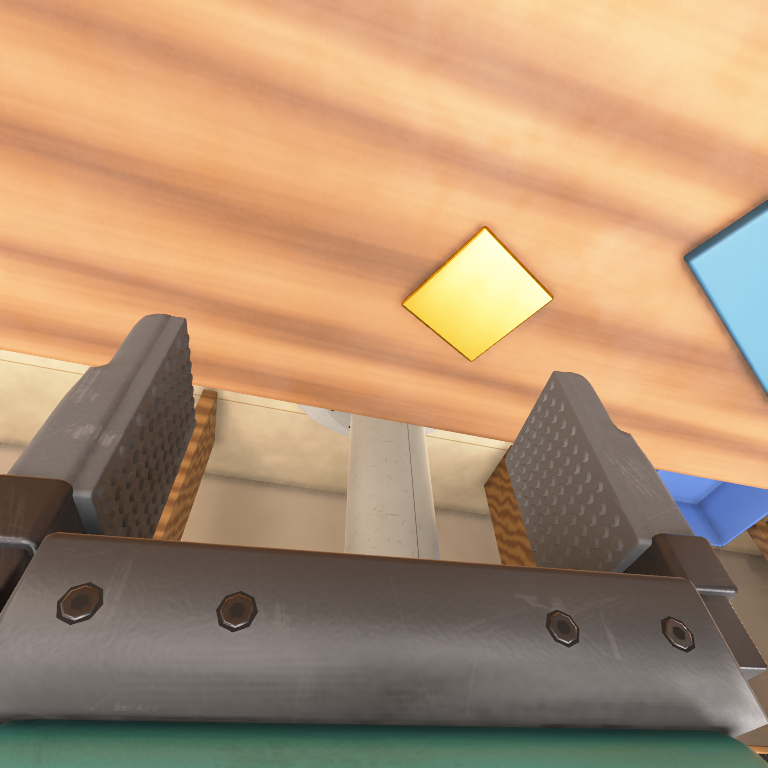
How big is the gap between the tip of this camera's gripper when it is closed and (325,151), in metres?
0.133

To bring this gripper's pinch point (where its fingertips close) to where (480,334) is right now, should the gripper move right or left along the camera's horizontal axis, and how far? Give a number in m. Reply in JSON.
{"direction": "right", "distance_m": 0.060}

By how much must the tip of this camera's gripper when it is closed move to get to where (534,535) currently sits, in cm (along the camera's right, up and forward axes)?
(4.5, -3.7, -0.6)

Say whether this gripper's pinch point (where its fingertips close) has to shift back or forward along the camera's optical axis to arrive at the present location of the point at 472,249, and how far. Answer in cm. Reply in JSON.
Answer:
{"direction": "forward", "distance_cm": 10.2}

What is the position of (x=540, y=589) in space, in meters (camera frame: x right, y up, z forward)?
(0.023, -0.030, 0.067)

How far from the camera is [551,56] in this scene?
0.186 m

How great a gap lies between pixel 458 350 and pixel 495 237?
0.069 metres

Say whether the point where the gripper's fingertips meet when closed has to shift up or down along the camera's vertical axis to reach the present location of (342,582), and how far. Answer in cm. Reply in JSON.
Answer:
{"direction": "down", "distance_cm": 2.3}

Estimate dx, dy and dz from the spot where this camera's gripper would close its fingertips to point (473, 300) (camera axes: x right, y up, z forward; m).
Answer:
(0.053, 0.049, 0.121)

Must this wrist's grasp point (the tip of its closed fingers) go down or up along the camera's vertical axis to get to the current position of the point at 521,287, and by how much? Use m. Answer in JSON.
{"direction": "up", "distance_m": 0.055}

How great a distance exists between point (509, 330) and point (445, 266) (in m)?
0.056

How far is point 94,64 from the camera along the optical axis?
0.184m

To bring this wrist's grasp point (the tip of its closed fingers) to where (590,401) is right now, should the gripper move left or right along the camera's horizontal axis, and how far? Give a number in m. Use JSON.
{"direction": "right", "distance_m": 0.056}

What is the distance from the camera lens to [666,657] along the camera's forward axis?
6.3cm

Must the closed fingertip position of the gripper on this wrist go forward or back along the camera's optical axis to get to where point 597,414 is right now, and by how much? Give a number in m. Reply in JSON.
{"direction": "back", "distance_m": 0.018}

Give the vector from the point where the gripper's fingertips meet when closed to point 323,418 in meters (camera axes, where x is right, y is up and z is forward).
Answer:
(-0.169, -0.095, 1.204)

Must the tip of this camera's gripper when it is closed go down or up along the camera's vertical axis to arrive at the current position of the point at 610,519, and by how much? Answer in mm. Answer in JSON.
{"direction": "down", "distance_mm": 24}

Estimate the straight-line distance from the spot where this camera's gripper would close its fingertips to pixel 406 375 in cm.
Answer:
16.0

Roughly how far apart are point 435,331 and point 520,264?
0.058m

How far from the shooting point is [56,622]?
0.172 ft
